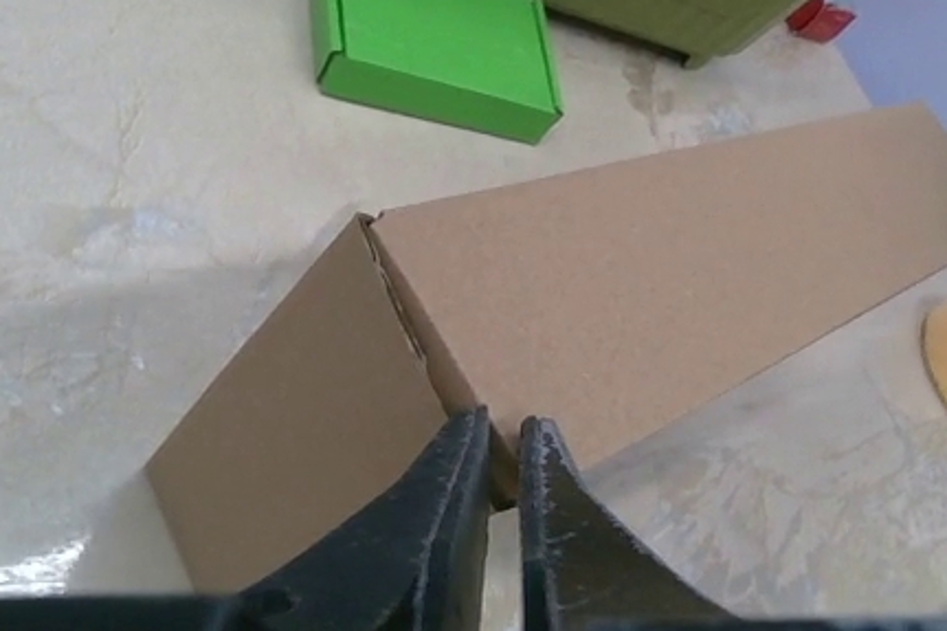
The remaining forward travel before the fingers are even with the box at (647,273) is 4.9 cm.
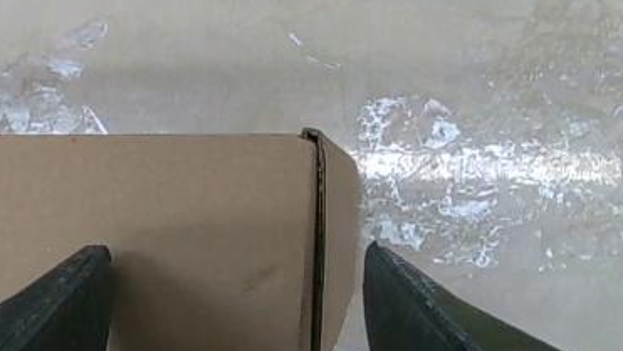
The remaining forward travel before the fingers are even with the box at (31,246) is 0.8 cm.
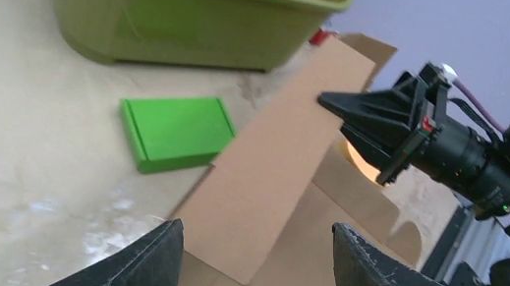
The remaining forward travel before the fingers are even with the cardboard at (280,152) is 11.8 cm.
